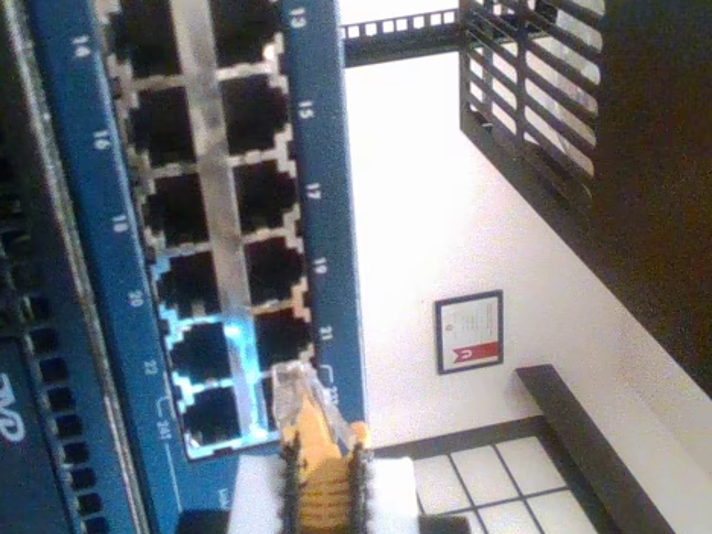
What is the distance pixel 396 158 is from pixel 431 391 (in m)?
1.376

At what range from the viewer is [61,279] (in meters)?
0.134

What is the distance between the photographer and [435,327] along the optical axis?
429.0cm

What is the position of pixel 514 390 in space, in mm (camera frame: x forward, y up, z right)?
(4614, -612, 788)

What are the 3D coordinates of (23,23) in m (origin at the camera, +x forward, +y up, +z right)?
(0.121, 0.032, -0.044)

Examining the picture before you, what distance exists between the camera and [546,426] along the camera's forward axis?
455.0 cm

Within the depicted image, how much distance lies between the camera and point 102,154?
0.445ft

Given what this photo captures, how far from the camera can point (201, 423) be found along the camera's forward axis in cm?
16.6

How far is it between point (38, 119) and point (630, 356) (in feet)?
15.324

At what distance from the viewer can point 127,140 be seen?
0.450 ft

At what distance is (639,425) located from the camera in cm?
435.4

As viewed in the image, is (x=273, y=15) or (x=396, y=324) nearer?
(x=273, y=15)

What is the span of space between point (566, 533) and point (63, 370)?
159.47 inches

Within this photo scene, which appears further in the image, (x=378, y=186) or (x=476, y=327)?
(x=476, y=327)

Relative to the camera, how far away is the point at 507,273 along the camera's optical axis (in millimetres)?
4157

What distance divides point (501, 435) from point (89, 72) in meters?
4.548

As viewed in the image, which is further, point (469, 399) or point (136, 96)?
point (469, 399)

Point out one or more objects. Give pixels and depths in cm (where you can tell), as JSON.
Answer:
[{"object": "orange-yellow cable", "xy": [321, 525]}, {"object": "blue switch", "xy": [312, 98], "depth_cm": 14.0}]
